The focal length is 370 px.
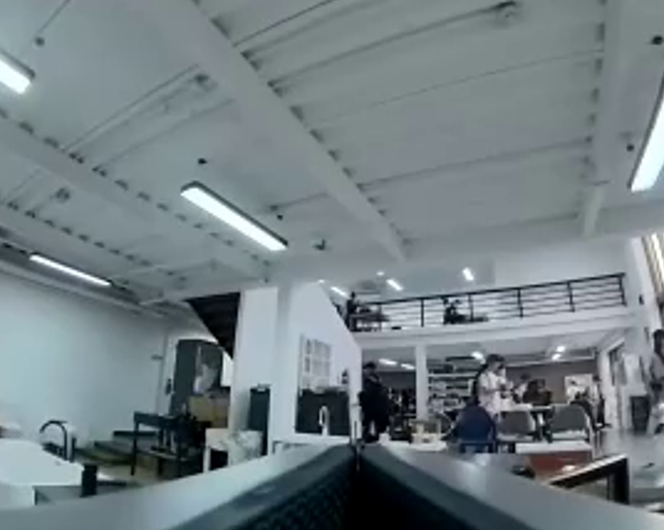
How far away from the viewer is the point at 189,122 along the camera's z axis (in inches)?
95.31

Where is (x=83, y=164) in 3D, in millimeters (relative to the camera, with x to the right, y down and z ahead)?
(-2140, -847, 2885)

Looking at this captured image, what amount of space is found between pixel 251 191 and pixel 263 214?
0.403 meters

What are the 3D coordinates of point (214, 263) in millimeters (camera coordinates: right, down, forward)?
(-1578, -16, 4961)

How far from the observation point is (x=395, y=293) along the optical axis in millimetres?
5886

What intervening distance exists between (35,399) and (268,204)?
14.435ft

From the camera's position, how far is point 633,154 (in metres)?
2.319

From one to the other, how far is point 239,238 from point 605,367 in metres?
5.830

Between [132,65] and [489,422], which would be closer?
[132,65]

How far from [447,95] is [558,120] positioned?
802 millimetres

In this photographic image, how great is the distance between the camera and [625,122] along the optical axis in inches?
79.64

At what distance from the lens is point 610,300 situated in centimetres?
477.5

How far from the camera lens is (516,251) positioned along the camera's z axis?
352.1cm

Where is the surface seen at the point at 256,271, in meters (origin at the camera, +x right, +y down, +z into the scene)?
(-0.965, 0.079, 4.766)

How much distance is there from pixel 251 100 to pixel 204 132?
2.349 ft

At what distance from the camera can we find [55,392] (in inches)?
180.97

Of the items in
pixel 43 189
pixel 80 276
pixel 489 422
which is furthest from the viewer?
pixel 80 276

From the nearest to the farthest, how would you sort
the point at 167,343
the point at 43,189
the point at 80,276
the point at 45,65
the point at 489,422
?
the point at 45,65, the point at 43,189, the point at 489,422, the point at 80,276, the point at 167,343

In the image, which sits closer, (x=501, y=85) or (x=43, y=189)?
(x=501, y=85)

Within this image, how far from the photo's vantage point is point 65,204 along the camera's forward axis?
3580 millimetres

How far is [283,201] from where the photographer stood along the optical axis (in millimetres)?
3397

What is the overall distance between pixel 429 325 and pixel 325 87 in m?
4.407
